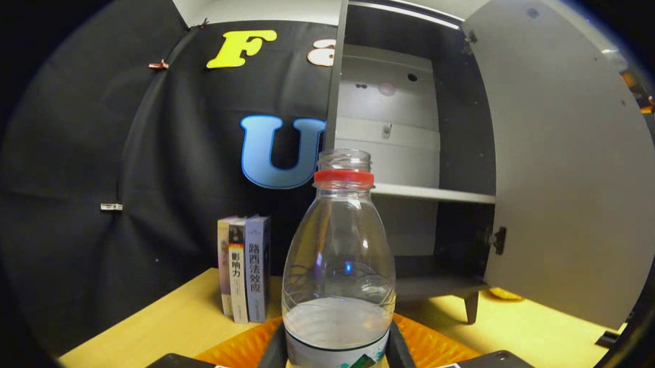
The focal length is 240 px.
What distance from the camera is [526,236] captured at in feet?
0.937

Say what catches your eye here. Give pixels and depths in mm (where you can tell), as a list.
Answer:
- wooden worktop (163, 328): 300 mm
- cabinet door (567, 168)
- bottle (339, 292): 89 mm

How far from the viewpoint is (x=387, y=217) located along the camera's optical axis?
63.0 cm

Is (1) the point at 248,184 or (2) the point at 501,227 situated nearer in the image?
(2) the point at 501,227

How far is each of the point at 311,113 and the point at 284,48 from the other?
0.425 m

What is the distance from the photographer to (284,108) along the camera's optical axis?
84.3 cm

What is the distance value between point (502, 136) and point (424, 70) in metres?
0.509

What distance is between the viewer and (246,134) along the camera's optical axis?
0.808 metres

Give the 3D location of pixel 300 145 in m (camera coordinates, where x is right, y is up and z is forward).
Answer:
(-0.100, 0.163, 0.831)

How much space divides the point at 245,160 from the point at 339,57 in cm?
55.6

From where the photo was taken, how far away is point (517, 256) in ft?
0.968

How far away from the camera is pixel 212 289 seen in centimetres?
55.7

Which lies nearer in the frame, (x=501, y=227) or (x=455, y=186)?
(x=501, y=227)

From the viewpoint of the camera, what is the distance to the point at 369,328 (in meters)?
0.085

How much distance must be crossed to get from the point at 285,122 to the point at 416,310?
0.826 meters

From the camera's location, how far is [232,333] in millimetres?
352

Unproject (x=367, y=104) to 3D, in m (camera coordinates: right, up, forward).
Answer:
(0.125, 0.291, 0.687)

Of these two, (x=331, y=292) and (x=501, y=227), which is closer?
(x=331, y=292)
